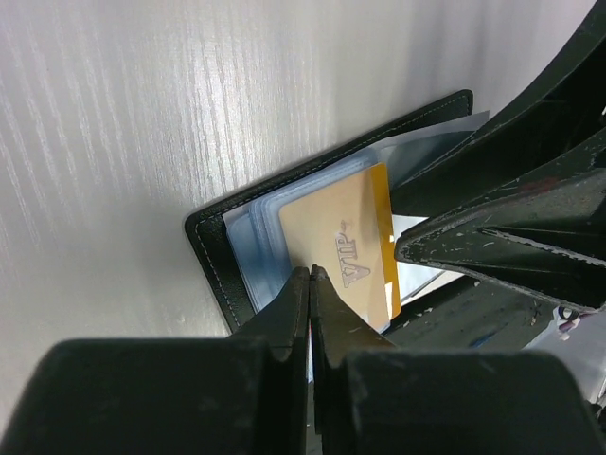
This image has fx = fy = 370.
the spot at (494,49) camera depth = 20 cm
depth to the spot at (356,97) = 15 cm
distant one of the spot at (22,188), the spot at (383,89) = The spot at (383,89)
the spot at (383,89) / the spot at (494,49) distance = 8 cm
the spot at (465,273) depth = 15 cm
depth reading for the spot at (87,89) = 10 cm
